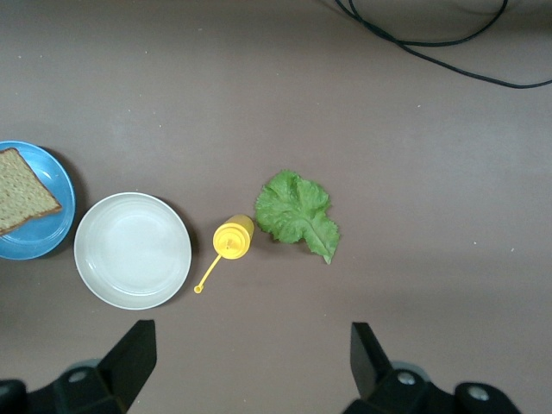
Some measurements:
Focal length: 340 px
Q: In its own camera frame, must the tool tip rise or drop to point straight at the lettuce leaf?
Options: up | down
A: up
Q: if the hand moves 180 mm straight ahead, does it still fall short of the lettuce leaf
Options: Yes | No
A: Yes
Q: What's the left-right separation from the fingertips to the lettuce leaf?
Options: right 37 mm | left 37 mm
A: right 37 mm
